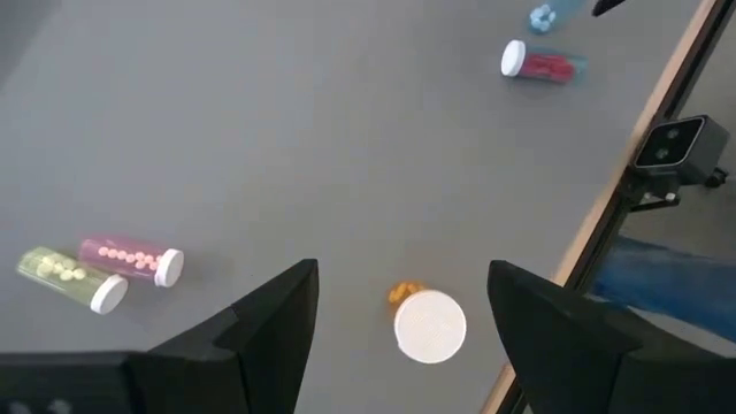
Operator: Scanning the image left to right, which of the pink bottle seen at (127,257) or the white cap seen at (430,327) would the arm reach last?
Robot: The white cap.
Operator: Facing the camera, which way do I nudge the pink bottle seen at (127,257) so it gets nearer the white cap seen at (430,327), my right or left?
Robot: Left.
